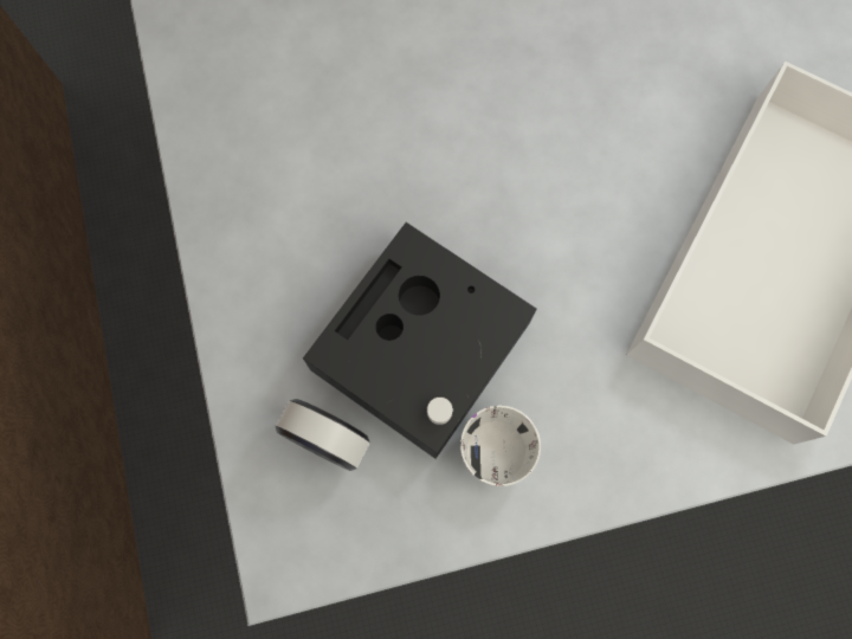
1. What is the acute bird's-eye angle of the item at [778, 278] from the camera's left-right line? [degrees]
61
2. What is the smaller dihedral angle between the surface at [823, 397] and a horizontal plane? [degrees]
90
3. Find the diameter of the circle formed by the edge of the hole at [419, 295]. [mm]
40
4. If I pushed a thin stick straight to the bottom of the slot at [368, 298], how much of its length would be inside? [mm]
17
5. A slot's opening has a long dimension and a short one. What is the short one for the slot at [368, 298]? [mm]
16
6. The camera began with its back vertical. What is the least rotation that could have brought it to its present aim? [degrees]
75
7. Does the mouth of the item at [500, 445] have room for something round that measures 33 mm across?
yes
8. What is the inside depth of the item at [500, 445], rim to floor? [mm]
47
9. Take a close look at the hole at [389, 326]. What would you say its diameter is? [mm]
26
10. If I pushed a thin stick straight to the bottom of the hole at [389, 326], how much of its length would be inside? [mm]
45
